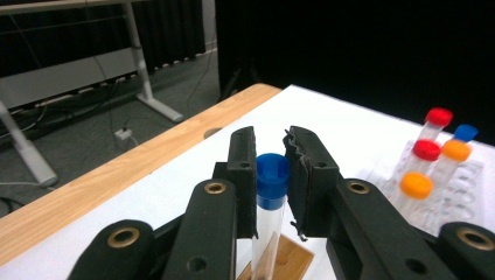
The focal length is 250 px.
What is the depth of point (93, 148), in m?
1.393
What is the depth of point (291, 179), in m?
0.090
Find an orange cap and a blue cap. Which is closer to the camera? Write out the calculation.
Orange cap: pixel (417, 184), depth ≈ 19.4 cm
Blue cap: pixel (272, 162), depth ≈ 9.4 cm
Compare the depths: 9.4 < 19.4
Closer to the camera: blue cap
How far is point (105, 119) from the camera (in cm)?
162.8
